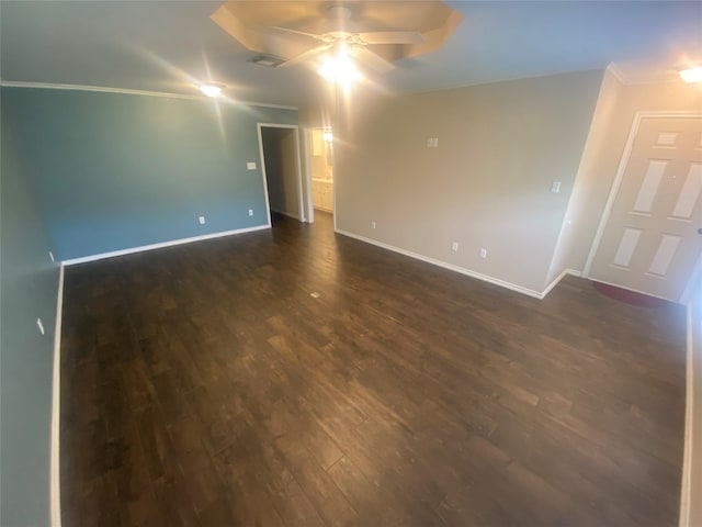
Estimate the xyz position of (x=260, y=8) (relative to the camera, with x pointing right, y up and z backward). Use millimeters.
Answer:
(-641, 1806, -2023)

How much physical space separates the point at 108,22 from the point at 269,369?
8.82 feet

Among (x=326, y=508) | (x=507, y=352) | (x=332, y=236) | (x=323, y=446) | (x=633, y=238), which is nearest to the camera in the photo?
(x=326, y=508)

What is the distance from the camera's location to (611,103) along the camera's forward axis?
303 cm

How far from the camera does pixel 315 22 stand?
2.17 metres

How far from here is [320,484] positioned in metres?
1.53

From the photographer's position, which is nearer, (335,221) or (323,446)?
(323,446)

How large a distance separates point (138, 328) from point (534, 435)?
3420 mm

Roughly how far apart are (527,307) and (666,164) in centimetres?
218

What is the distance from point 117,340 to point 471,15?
3759mm

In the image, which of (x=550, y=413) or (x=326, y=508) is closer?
(x=326, y=508)

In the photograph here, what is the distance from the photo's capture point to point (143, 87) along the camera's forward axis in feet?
12.9

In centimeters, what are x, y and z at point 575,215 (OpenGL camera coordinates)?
(266, 57, -339)

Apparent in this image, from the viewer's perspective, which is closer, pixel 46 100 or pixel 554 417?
pixel 554 417

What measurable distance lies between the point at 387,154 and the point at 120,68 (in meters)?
3.38

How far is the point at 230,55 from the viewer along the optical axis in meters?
2.61

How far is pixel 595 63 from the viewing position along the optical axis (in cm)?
247

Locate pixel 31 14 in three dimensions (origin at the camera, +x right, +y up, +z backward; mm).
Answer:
(-2012, 1563, -1798)

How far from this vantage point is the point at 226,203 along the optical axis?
5477mm

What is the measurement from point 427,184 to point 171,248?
14.3ft

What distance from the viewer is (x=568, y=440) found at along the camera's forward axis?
5.83ft

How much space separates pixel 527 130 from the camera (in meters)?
3.08

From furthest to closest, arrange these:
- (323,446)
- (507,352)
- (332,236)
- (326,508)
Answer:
(332,236) > (507,352) > (323,446) > (326,508)
